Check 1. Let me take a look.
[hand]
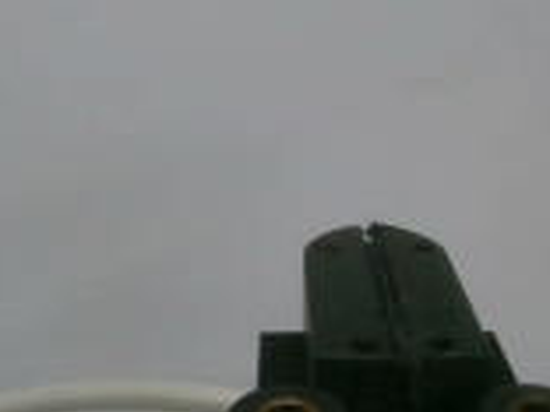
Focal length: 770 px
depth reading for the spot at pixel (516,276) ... 0.255 meters.
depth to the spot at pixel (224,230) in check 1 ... 0.251 meters.
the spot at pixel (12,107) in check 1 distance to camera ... 0.274 meters.
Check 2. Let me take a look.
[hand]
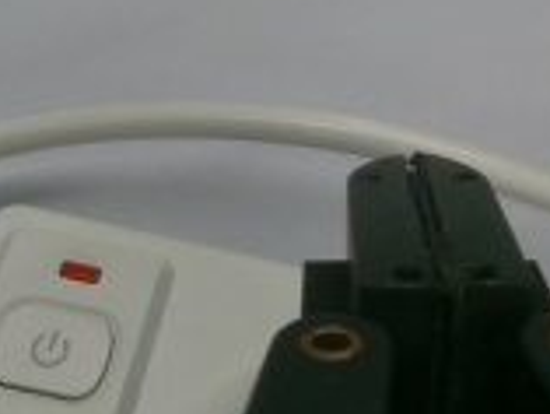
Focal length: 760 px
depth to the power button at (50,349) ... 0.124 meters.
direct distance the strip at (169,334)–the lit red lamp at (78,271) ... 0.019 meters.
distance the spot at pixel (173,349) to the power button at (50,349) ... 0.019 meters.
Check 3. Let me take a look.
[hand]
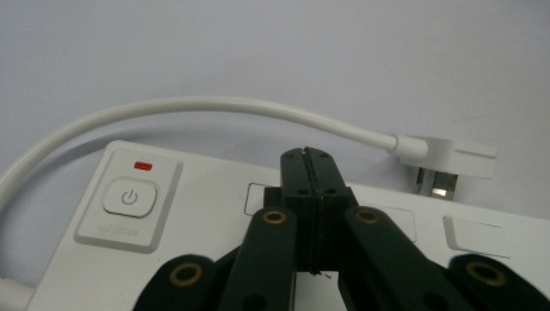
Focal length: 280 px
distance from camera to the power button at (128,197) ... 0.106 meters.
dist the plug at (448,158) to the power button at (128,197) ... 0.140 meters.
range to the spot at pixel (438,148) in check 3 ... 0.135 meters.
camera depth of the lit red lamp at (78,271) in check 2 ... 0.131 meters.
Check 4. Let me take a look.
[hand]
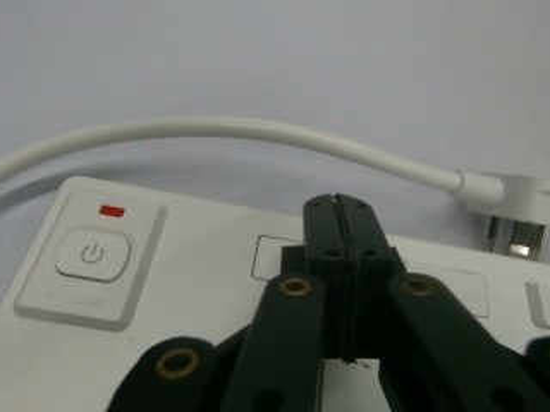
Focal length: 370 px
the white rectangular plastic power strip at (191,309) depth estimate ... 0.103 meters.
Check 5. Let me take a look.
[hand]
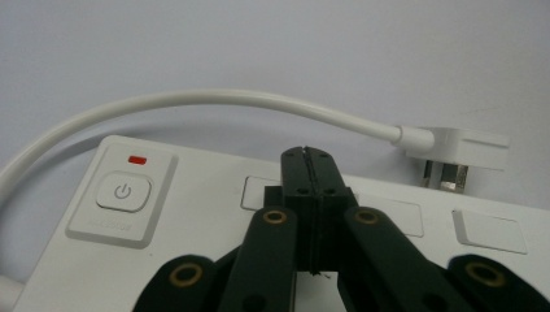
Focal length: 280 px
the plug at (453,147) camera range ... 0.126 meters.
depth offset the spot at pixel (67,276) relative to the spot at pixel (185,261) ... 0.030 meters.
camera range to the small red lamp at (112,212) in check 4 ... 0.111 meters.
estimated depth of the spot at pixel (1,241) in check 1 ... 0.236 meters.
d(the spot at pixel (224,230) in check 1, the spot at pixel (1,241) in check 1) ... 0.069 meters.
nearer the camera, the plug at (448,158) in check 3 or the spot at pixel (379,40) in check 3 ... The plug at (448,158) in check 3.
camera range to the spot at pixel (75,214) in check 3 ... 0.102 meters.
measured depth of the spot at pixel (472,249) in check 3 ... 0.120 meters.
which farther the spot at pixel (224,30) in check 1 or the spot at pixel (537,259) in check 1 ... The spot at pixel (224,30) in check 1.
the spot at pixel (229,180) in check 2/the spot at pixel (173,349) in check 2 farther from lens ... The spot at pixel (229,180) in check 2.
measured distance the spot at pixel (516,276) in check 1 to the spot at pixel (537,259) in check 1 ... 0.012 meters.
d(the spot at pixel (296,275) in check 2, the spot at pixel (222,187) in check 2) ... 0.043 meters.
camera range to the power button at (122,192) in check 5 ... 0.103 meters.
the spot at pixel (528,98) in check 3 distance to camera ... 0.213 meters.
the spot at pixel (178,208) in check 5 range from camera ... 0.105 meters.
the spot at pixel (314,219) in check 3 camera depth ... 0.080 meters.
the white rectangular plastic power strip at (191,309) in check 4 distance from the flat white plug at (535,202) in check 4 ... 0.117 meters.
